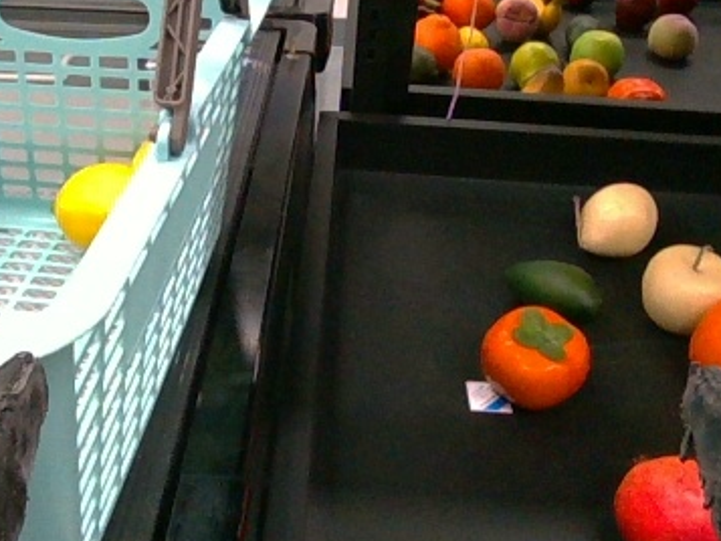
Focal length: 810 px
**How far from the camera would you say point column 202, row 455 is?**
42.3 centimeters

**distance from camera to point column 231, row 374?**
47.7 centimeters

**How far does the camera sit from point column 334, row 539?**
56.2 centimeters

